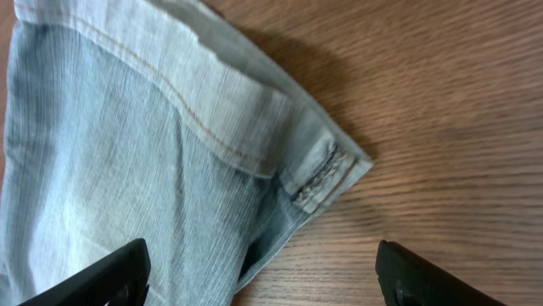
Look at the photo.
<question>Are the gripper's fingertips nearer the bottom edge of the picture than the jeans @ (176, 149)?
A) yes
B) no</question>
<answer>A</answer>
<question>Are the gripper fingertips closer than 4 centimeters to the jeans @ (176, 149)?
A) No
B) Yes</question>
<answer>A</answer>
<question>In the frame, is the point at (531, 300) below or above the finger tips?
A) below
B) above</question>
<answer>A</answer>
